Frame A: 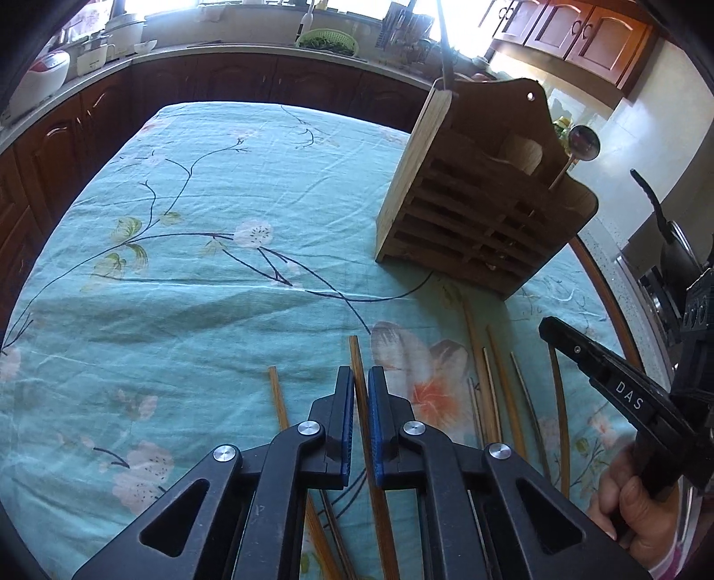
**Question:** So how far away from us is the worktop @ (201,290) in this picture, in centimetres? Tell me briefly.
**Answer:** Maybe 15.0 centimetres.

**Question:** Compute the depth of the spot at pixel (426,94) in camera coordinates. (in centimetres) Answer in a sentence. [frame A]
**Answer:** I'd say 92.0 centimetres.

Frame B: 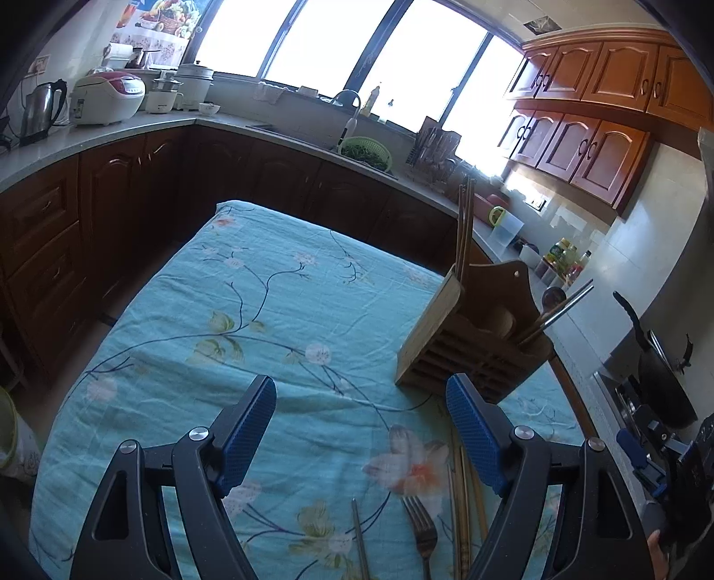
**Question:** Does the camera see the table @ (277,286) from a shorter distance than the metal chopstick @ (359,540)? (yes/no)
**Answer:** no

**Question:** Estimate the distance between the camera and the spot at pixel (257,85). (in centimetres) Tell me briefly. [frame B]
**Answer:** Depth: 121.5 centimetres.

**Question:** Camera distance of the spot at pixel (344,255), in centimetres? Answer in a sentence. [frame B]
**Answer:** It's roughly 49.5 centimetres from the lens.

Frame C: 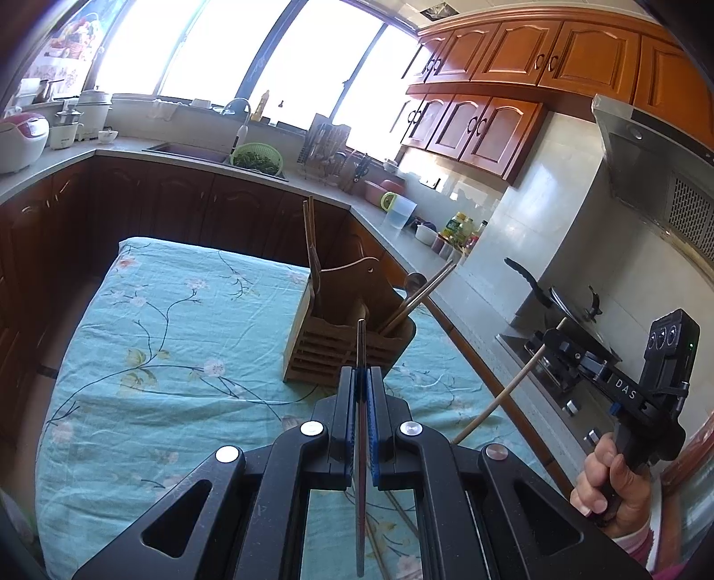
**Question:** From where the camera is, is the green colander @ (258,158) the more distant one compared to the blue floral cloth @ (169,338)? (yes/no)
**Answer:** yes

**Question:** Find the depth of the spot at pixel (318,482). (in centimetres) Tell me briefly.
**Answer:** 6.6 centimetres or so.

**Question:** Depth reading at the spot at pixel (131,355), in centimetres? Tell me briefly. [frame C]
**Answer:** 25.4 centimetres from the camera.

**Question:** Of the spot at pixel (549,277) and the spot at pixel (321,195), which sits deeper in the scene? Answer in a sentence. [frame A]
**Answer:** The more distant is the spot at pixel (549,277).

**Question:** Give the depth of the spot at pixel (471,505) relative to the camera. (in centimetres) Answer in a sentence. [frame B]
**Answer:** That's 21.3 centimetres.

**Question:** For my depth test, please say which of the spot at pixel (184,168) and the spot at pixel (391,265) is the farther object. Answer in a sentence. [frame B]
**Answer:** That's the spot at pixel (184,168).

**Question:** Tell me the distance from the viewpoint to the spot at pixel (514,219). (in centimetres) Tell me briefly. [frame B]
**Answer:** Depth: 111.9 centimetres.

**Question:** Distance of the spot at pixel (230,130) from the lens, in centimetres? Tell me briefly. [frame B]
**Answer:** Approximately 96.5 centimetres.

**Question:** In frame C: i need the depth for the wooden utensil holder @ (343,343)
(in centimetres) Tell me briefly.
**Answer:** About 33.8 centimetres from the camera.

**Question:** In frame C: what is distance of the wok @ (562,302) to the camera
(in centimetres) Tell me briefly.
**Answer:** 60.4 centimetres from the camera.

